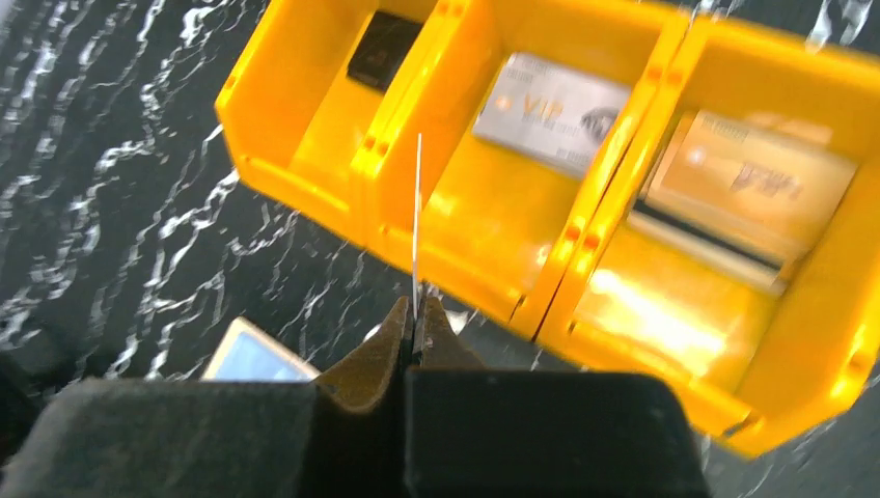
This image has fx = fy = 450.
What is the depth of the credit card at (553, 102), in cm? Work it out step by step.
Real span ≈ 6.1 cm
Edges: (531, 156), (569, 68)
Span in the image = √((569 − 531)² + (156 − 68)²) = 96 px
Distance from the camera = focal length × real span / span in the image = 450 × 6.1 / 96 = 28.6 cm
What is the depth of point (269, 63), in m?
0.298
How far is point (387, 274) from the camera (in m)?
0.321
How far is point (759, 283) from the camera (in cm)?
24.6
